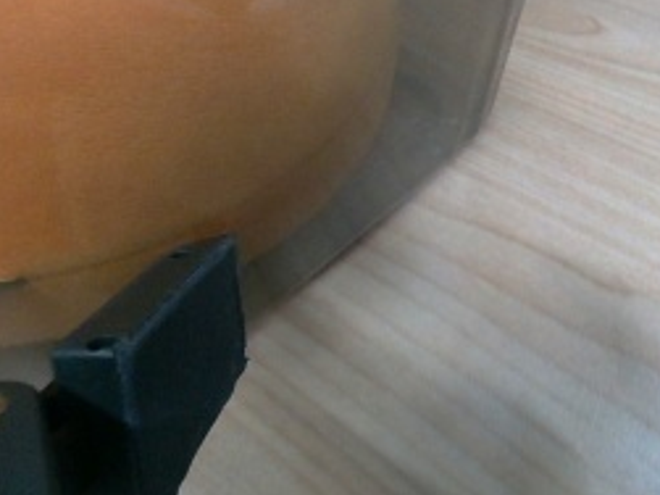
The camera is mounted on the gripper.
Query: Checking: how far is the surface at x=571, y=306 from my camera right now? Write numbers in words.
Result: One hundred thirty-five millimetres
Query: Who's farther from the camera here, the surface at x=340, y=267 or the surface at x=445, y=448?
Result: The surface at x=340, y=267
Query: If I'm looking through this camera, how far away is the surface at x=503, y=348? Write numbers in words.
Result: One hundred thirty-two millimetres
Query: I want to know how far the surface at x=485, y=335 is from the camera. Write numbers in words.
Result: One hundred thirty-four millimetres
